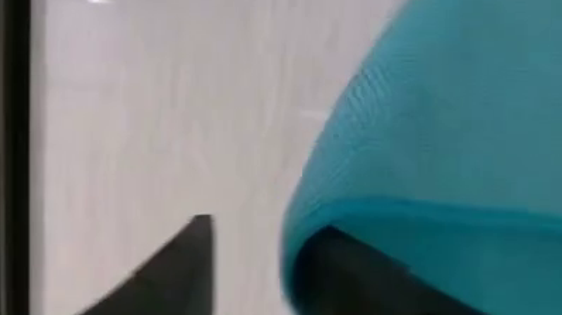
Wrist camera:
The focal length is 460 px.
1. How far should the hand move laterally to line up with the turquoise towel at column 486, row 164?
right: 65mm
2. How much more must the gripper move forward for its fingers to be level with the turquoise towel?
22mm
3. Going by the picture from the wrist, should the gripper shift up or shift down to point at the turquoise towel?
up
